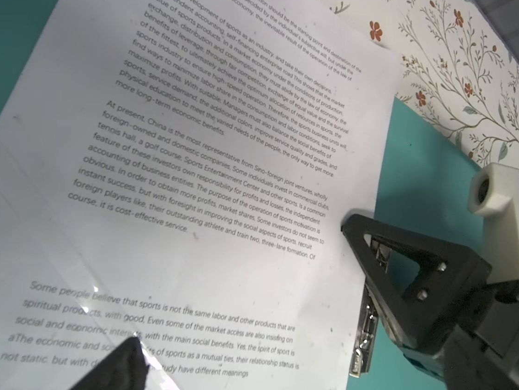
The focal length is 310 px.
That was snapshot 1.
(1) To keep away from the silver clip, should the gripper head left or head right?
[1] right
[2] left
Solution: 2
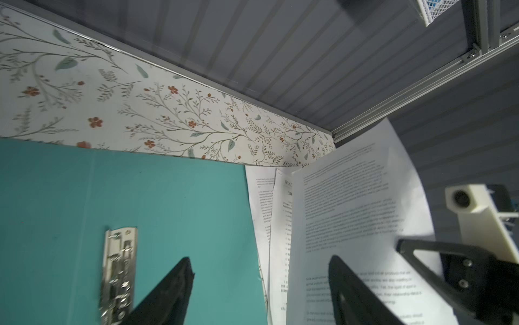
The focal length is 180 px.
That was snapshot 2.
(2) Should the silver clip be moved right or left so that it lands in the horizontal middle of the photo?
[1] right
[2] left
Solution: 1
